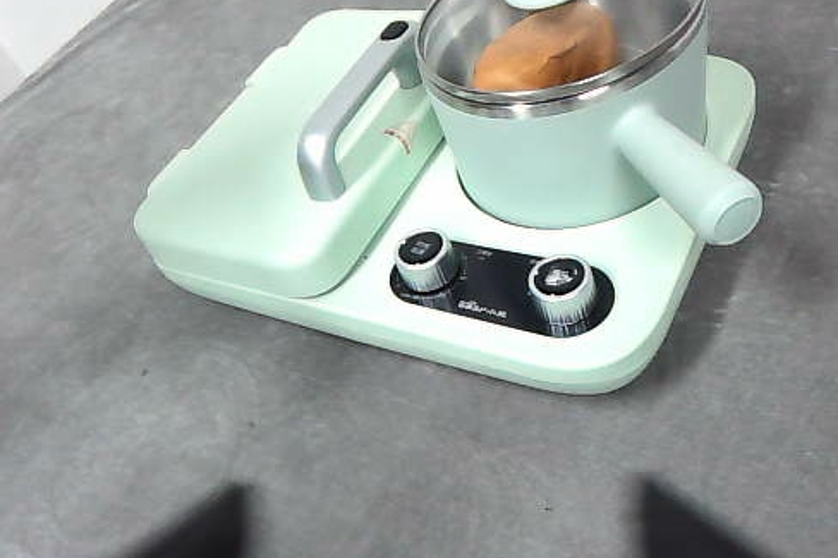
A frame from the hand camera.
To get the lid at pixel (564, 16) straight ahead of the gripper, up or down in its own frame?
up
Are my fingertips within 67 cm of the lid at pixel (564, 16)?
yep
